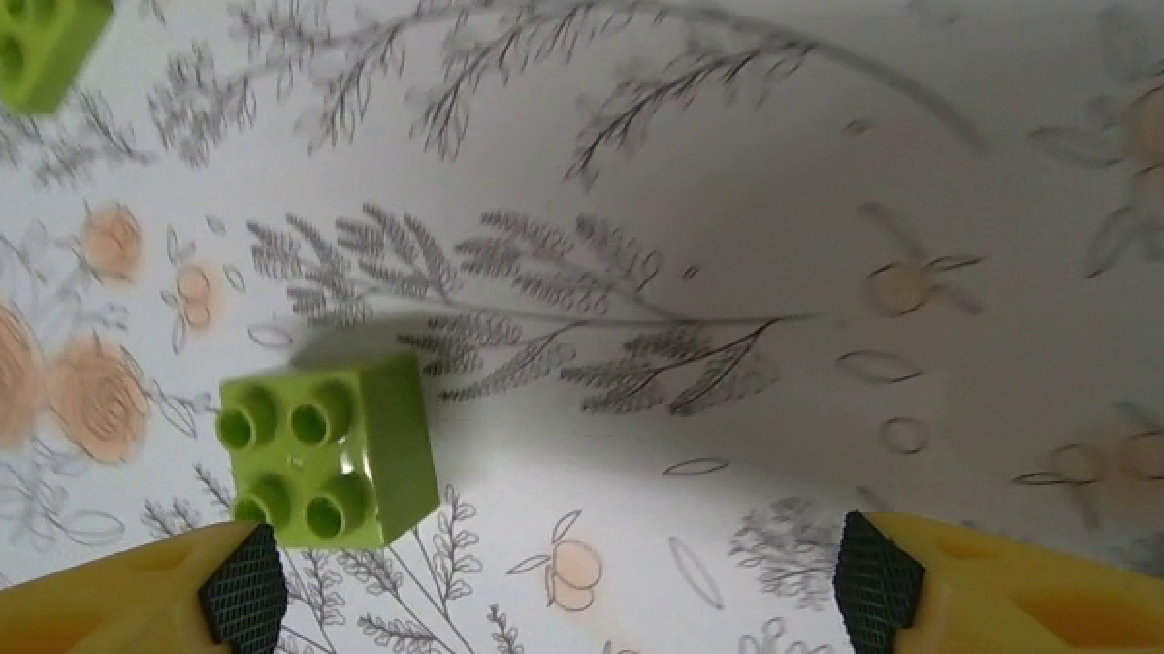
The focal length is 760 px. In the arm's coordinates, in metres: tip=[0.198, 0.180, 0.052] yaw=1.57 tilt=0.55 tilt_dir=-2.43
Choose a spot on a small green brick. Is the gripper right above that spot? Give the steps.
Small green brick: pixel (326, 449)
Where the gripper would land: (645, 461)
Gap right in the image ≈ -0.051 m
Gap up in the image ≈ 0.003 m
Image right, in the arm's axes = (cos(yaw), sin(yaw)) = (cos(1.57), sin(1.57)) = (0.001, 1.000)
Image up, in the arm's axes = (-sin(yaw), cos(yaw)) = (-1.000, 0.001)
Move = gap right · image right + gap up · image up = -0.051 · (0.001, 1.000) + 0.003 · (-1.000, 0.001) = (-0.003, -0.051) m
Target = tip + move = (0.198, 0.180) + (-0.003, -0.051) = (0.195, 0.129) m
Length of the move = √((-0.003)² + (-0.051)²) = 0.051 m
Lined up (within 0.02 m)? 0.051 ≥ 0.02, so no
